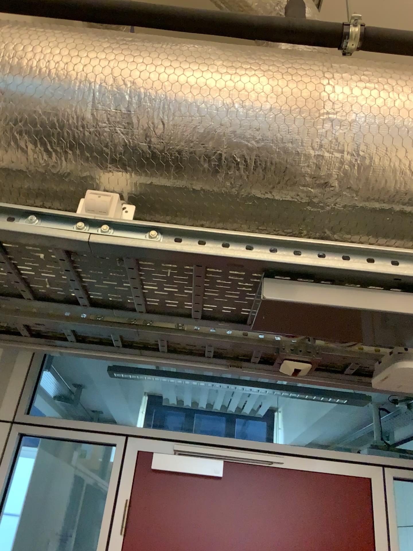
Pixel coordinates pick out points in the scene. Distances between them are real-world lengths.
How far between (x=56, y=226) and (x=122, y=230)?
0.45 feet

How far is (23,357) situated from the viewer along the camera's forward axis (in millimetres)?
1936

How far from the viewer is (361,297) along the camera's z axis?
926 mm

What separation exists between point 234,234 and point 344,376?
0.78 metres

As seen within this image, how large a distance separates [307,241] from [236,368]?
662mm

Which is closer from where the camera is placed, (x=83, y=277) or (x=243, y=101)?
(x=243, y=101)

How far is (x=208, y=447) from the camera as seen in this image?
1.83 metres

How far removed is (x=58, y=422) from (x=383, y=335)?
1.40 m

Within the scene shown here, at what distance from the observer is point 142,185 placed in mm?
1060

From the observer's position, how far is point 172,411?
235 cm

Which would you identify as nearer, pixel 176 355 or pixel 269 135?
pixel 269 135

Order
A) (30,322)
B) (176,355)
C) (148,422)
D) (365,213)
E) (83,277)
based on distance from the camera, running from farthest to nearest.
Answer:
(148,422) > (176,355) > (30,322) > (83,277) > (365,213)

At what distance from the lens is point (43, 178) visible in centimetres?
104

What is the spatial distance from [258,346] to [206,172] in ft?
1.84

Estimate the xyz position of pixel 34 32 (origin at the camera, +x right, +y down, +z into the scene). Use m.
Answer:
(-0.39, -0.54, 1.05)

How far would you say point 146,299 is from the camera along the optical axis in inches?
45.8

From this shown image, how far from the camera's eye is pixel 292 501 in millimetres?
1772

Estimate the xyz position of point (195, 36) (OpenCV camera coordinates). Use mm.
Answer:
(-24, -562, 1106)

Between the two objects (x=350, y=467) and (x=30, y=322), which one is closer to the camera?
(x=30, y=322)

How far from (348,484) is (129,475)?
87 centimetres

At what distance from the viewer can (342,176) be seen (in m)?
0.99

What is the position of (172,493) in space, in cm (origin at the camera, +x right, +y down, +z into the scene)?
(-13, 86, 176)

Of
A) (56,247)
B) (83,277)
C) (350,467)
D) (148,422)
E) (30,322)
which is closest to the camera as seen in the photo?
(56,247)
